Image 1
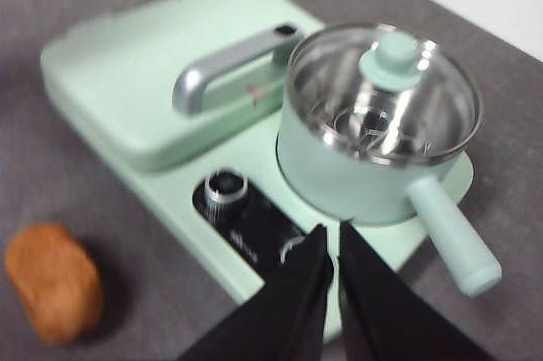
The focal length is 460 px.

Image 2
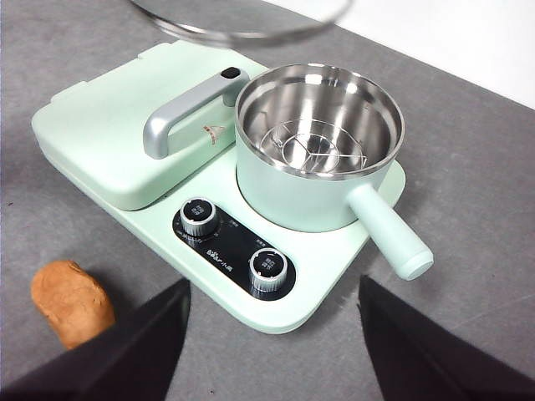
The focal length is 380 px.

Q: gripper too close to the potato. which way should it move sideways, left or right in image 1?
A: right
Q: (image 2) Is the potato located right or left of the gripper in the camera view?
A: left
